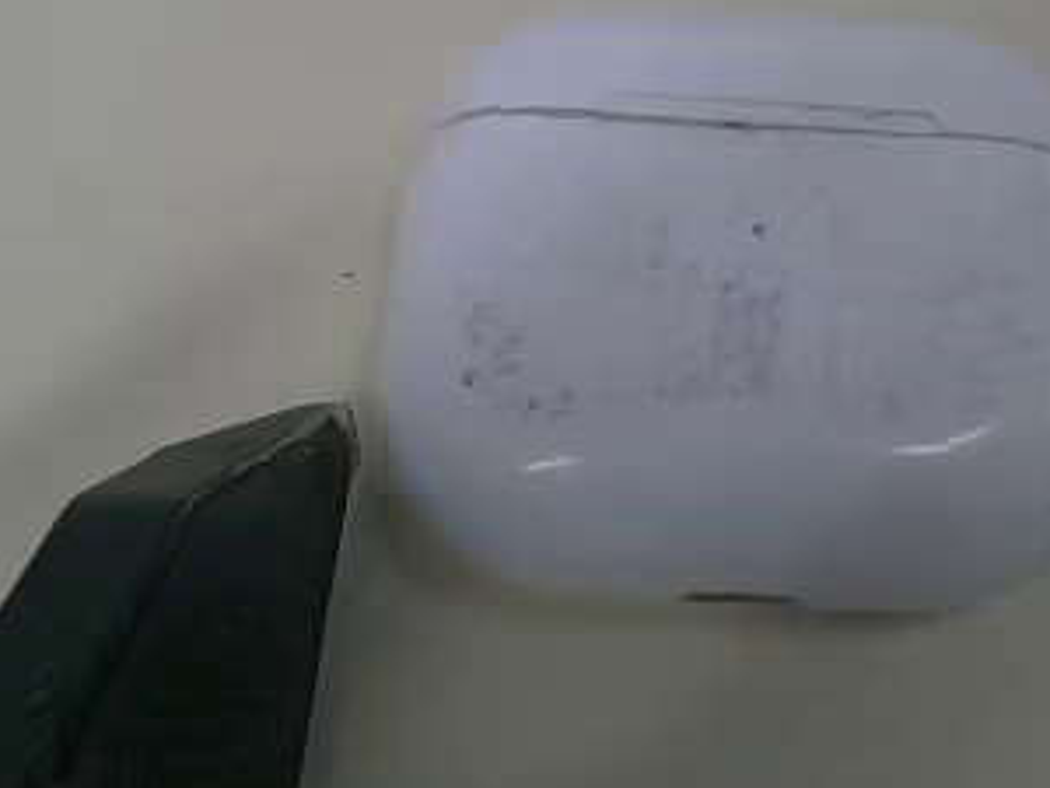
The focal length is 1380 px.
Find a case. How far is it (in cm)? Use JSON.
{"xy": [754, 306], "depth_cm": 8.9}
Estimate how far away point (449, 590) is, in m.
0.102
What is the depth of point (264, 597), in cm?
7.9
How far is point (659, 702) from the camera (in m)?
0.099
